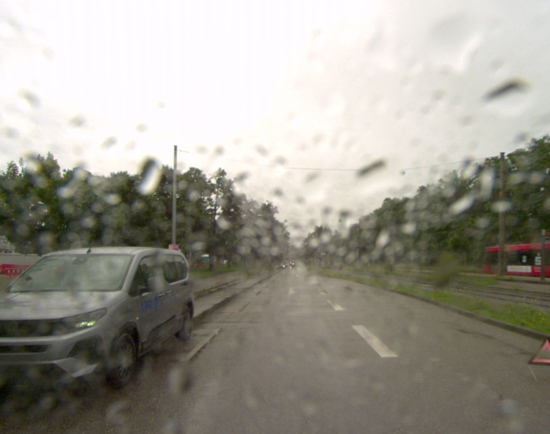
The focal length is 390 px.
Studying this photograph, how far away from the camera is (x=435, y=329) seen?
8622 mm

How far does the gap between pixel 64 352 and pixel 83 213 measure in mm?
13732

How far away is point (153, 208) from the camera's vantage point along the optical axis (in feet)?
152

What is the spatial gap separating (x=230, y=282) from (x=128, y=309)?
25362 millimetres

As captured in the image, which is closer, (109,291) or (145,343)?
(145,343)

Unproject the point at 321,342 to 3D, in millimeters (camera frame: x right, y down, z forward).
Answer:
(916, 2508, 7522)

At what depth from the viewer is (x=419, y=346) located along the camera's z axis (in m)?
6.96

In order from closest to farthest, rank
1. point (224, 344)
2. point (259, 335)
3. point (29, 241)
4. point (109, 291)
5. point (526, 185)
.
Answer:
point (109, 291) < point (224, 344) < point (259, 335) < point (29, 241) < point (526, 185)

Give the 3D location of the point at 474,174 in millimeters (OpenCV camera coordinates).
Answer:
(33454, -6905, 66207)

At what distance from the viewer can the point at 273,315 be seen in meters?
11.4

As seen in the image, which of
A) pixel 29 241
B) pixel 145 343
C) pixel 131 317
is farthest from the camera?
pixel 29 241

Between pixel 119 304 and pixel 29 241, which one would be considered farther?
pixel 29 241

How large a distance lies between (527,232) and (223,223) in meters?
36.2

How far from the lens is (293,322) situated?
9.97 meters

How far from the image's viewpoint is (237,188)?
45820 mm

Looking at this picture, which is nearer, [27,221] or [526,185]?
[27,221]

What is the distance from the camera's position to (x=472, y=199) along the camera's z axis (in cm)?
6463

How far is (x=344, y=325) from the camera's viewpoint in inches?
370

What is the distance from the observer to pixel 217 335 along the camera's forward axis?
859 centimetres

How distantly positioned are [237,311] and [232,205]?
108 feet

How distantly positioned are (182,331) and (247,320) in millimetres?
3540

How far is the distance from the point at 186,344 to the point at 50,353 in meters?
3.80

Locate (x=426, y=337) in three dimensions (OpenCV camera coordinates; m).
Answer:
(3.12, 2.51, 7.78)
